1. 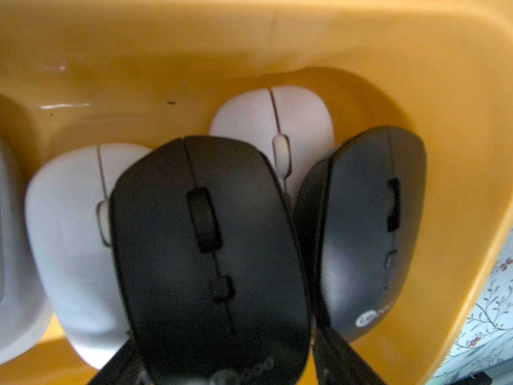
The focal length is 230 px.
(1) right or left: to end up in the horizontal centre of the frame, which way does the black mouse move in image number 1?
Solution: left
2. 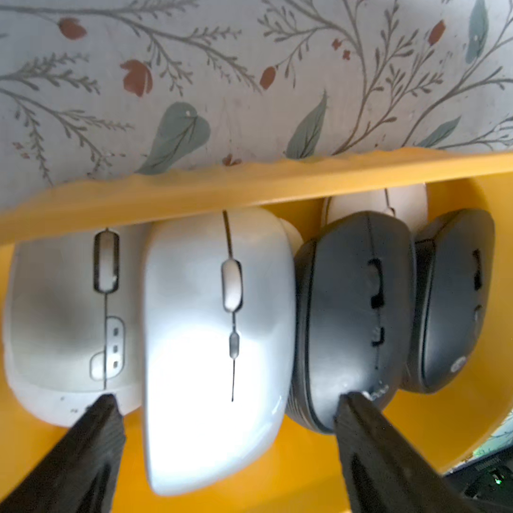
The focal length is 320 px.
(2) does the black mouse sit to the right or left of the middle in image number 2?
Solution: right
